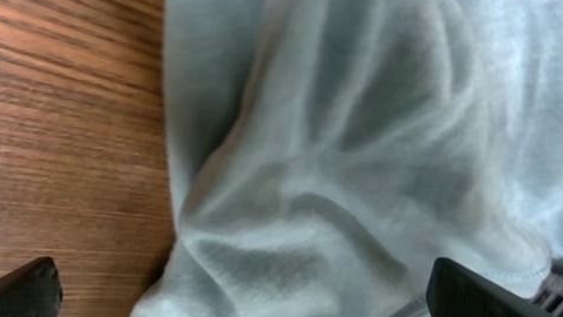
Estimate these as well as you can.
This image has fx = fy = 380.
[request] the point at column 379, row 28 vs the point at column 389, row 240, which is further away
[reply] point at column 389, row 240
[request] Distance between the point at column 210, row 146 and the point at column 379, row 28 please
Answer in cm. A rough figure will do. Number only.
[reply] 6
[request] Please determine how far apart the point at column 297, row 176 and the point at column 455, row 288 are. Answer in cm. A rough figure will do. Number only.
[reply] 6
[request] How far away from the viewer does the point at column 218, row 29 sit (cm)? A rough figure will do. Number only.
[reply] 10
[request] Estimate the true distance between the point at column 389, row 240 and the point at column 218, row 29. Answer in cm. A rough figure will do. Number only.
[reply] 12
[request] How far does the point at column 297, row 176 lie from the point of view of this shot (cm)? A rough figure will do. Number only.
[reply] 13
